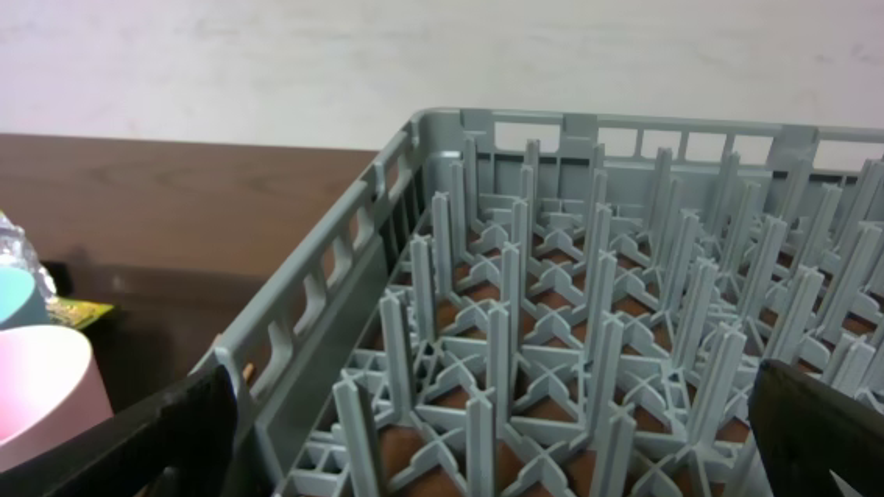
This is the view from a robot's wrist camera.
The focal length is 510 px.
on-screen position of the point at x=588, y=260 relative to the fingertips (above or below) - above
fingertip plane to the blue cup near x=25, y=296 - 14 centimetres
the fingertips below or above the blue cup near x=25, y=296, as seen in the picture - below
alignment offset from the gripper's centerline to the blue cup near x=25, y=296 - 23 centimetres to the left, 7 centimetres down
